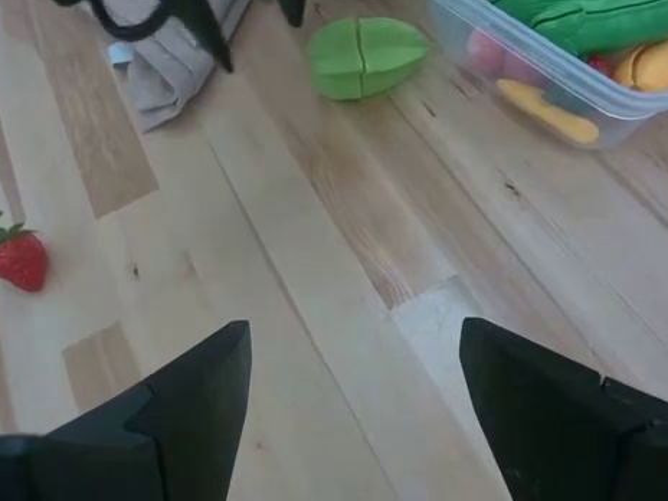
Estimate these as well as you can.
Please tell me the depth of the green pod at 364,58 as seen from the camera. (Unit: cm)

about 29.2 centimetres

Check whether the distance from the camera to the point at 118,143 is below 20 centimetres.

no

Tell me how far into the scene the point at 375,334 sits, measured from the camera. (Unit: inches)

about 10.0 inches

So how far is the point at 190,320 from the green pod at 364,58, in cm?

about 19.1 centimetres

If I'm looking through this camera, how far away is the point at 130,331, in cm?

about 26.6 centimetres

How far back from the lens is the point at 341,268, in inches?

about 10.7 inches

